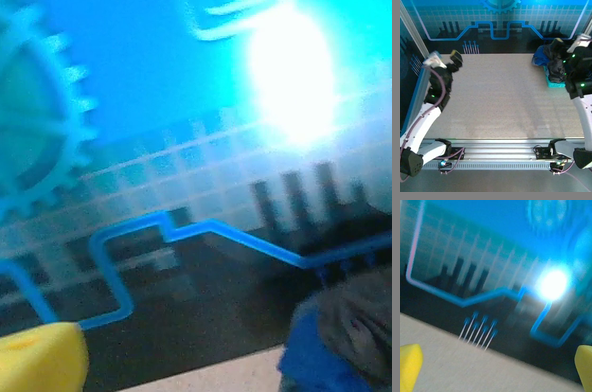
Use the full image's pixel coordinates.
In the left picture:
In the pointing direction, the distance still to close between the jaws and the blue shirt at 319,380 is 244 mm.
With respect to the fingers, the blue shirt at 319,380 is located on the right.
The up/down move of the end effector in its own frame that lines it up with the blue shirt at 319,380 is 317 mm down.
